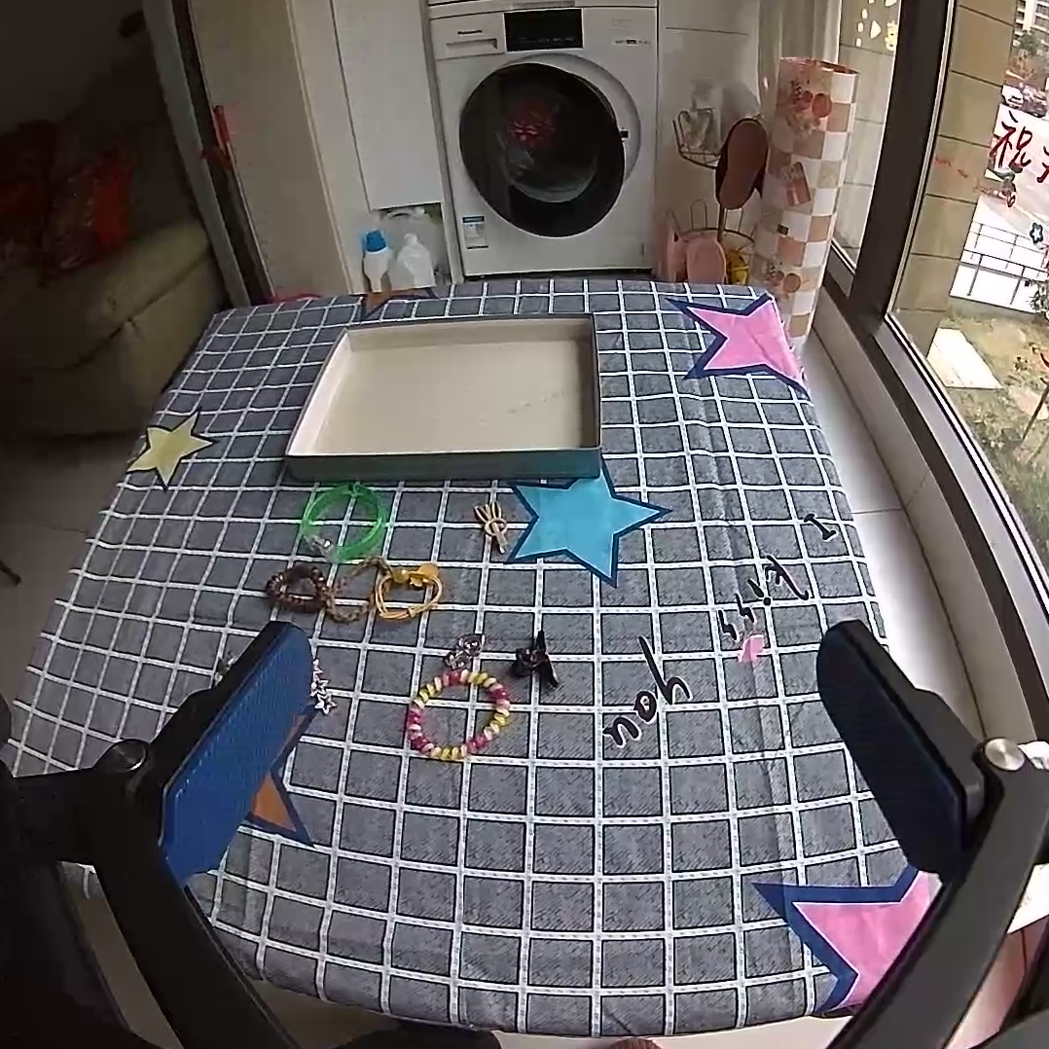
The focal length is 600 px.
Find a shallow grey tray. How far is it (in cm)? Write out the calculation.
Position in the image: (488, 396)
Edges: (308, 401), (598, 397)
Apparent size = √((598 − 308)² + (401 − 397)²) = 290 px
True size ≈ 30.2 cm
Distance = focal length × true size ÷ apparent size = 600 × 30.2 ÷ 290 = 62.5 cm
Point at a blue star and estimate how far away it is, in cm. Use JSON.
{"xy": [580, 520], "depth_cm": 49.8}
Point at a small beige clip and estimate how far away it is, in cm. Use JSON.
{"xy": [488, 515], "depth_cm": 50.3}
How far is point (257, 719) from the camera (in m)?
0.08
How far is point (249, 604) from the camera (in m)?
0.45
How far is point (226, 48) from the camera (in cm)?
98.4
